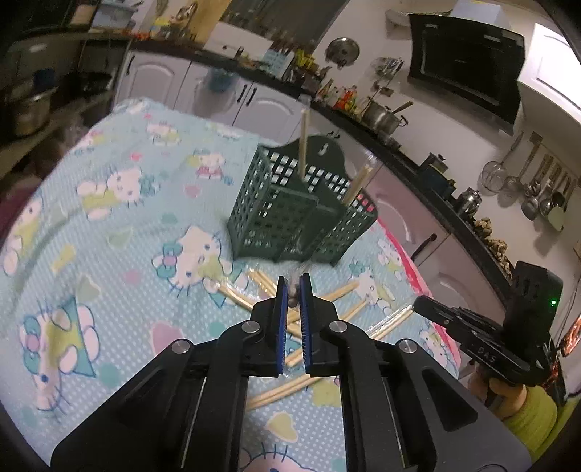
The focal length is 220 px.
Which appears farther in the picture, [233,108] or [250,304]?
[233,108]

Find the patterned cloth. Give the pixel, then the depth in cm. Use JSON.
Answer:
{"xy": [120, 225], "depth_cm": 20.5}

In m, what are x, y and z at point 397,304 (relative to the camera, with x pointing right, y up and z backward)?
(0.200, -0.137, -0.367)

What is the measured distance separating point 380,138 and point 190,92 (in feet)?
3.648

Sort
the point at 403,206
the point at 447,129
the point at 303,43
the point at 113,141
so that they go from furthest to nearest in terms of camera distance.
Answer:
1. the point at 303,43
2. the point at 447,129
3. the point at 403,206
4. the point at 113,141

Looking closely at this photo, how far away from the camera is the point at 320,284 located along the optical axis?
309 millimetres

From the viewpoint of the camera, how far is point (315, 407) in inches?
6.55

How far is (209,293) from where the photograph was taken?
213 millimetres

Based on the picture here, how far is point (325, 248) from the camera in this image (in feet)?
1.064

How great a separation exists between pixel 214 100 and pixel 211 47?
68.8cm

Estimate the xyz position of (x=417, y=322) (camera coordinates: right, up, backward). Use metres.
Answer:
(0.245, -0.175, -0.354)

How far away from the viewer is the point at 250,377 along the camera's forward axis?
0.550 ft

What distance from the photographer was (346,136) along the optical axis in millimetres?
1008

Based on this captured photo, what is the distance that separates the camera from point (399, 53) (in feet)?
4.363

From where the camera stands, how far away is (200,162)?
0.387 meters

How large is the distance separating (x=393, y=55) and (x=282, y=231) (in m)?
2.156

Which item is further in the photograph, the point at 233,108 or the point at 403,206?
the point at 233,108
